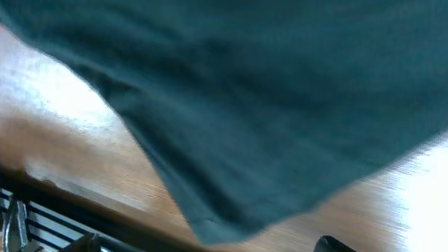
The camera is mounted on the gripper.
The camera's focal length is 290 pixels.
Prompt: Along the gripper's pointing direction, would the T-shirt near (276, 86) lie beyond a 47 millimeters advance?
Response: yes

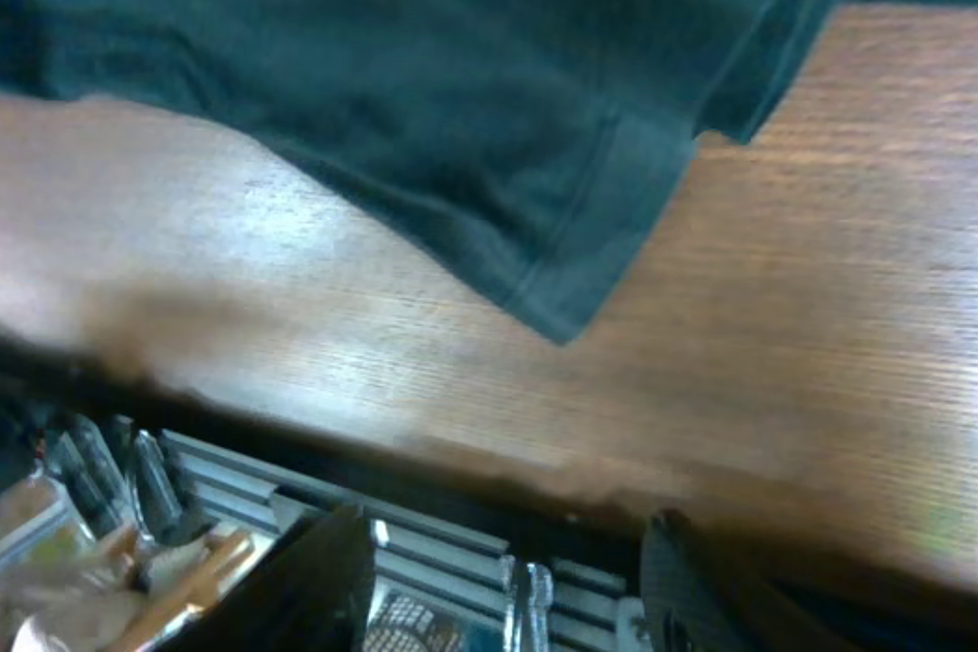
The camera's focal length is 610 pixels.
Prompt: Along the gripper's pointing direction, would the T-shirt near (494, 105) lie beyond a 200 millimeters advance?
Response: no

